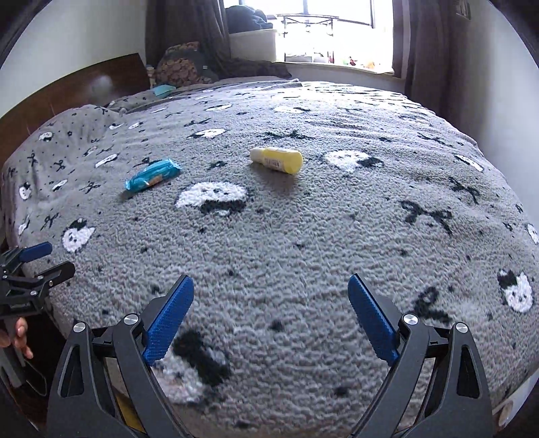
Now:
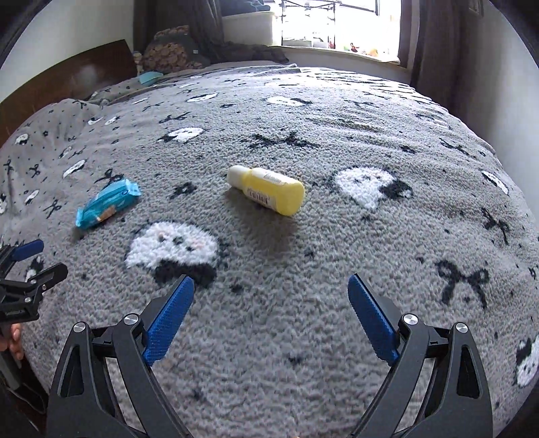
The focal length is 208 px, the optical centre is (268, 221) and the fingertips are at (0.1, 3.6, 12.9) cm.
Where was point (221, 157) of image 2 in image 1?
[243, 146]
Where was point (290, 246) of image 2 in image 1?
[294, 190]
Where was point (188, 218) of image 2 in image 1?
[223, 179]
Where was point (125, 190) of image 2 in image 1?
[170, 164]
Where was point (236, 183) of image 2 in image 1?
[256, 158]
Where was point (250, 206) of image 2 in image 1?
[266, 171]
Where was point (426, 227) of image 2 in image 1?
[393, 182]
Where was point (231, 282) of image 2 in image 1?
[256, 208]
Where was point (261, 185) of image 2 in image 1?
[274, 154]
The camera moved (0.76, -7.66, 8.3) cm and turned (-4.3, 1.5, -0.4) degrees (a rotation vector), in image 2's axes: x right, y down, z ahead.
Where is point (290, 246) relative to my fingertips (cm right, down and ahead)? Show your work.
Match in image 1: (294, 190)
Lens distortion: small
Corrected for the turn = (294, 190) rotated by (4.3, -1.5, 0.4) degrees = (289, 174)
Disparity in y = 174 − 246 = -72 px
Pixels from centre = 174 − 221 = -47 px
Depth = (focal length × move down − pixels from centre × move ahead) ÷ disparity = (208 × (-7.66) − (-47) × 8.3) ÷ (-72) = (-1593.28 − (-390.1)) ÷ (-72) = -1203.18 ÷ (-72) = 16.7 cm
Right of the camera = (x − centre x) × depth ÷ focal length = (290 − 268) × 16.7 ÷ 208 = 1.8 cm
Down from the camera = (y − centre y) × depth ÷ focal length = (246 − 221) × 16.7 ÷ 208 = 2.0 cm
Offset = (right, down, depth) − fingertips = (1.8, 2.0, 16.7) − (0.1, 3.6, 12.9) = (1.7, -1.6, 3.8) cm
Would the fingertips close on that exact spot? no
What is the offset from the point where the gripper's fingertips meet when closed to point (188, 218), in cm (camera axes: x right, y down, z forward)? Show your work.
Match in image 1: (223, 179)
Lens distortion: small
Corrected for the turn = (223, 179) rotated by (4.3, -1.5, 0.4) degrees = (217, 162)
Disparity in y = 162 − 218 = -56 px
Pixels from centre = 162 − 221 = -59 px
Depth = (focal length × move down − pixels from centre × move ahead) ÷ disparity = (208 × (-7.66) − (-59) × 8.3) ÷ (-56) = (-1593.28 − (-489.7)) ÷ (-56) = -1103.58 ÷ (-56) = 19.7 cm
Right of the camera ≈ -8.0 cm
Down from the camera ≈ -0.3 cm
Offset = (right, down, depth) − fingertips = (-8.0, -0.3, 19.7) − (0.1, 3.6, 12.9) = (-8.1, -3.9, 6.8) cm
Would the fingertips close on that exact spot? no
